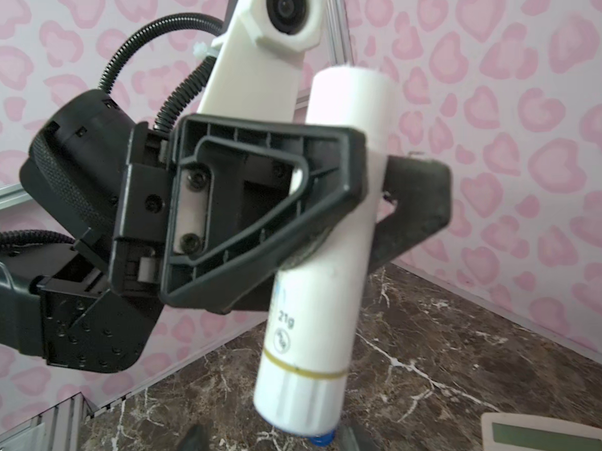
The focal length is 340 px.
pixel (483, 38) camera depth = 528 mm
pixel (281, 240) camera distance = 85 mm
pixel (119, 336) depth (from camera) = 203 mm
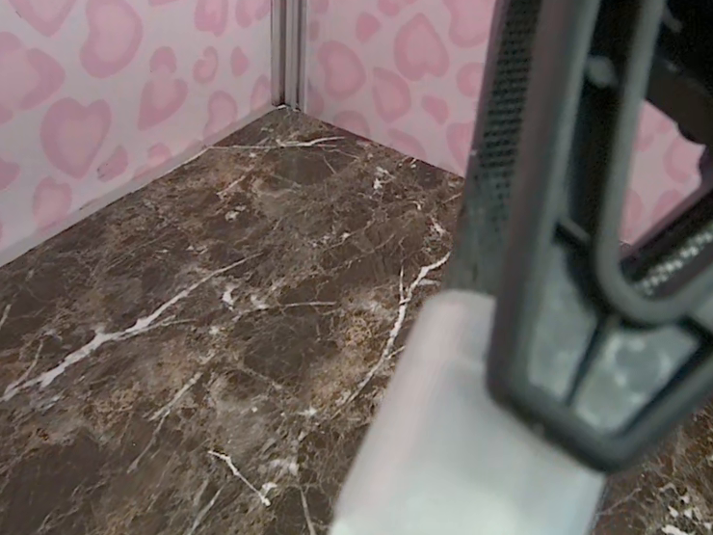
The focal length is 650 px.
pixel (368, 19) camera depth = 764 mm
pixel (77, 50) camera distance = 592 mm
pixel (158, 487) depth (from camera) = 428 mm
